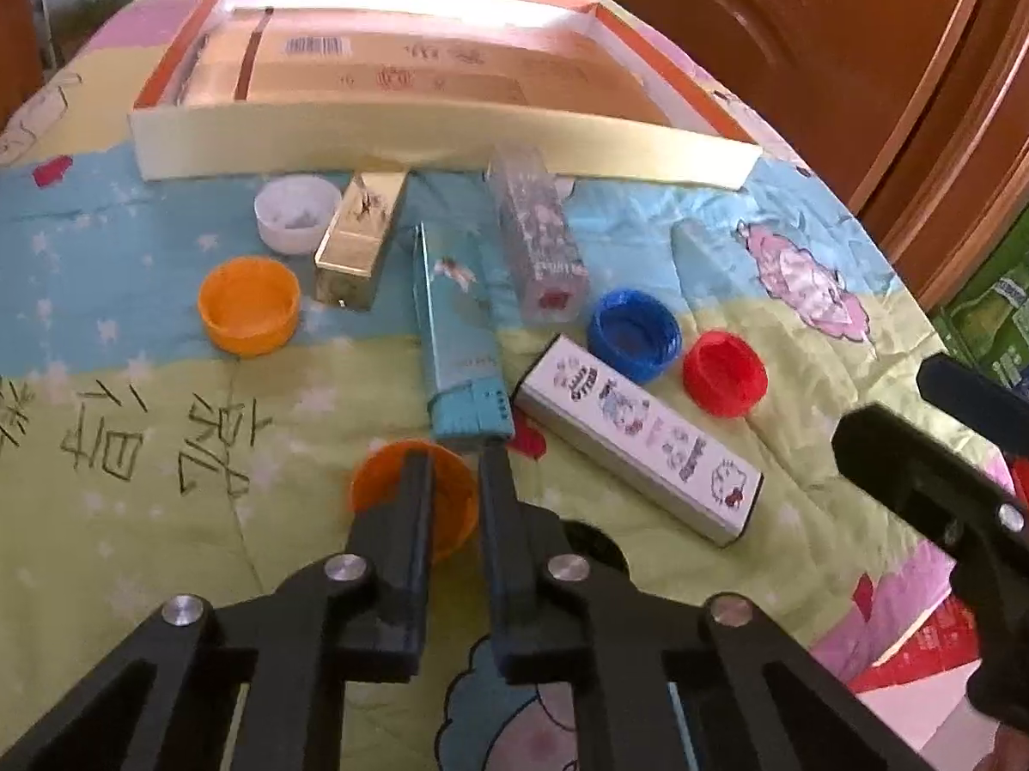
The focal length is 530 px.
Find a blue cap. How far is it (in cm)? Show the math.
Pixel: (633, 330)
Opposite edges: (595, 307), (674, 360)
Size in the image = √((674 - 595)² + (360 - 307)²) = 95 px
Actual size ≈ 3.1 cm
Depth = focal length · actual size / size in the image = 530 · 3.1 / 95 = 17.3 cm
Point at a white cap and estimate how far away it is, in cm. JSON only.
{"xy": [294, 210], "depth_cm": 16.9}
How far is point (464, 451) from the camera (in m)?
0.135
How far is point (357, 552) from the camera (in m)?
0.085
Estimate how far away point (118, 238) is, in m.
0.159
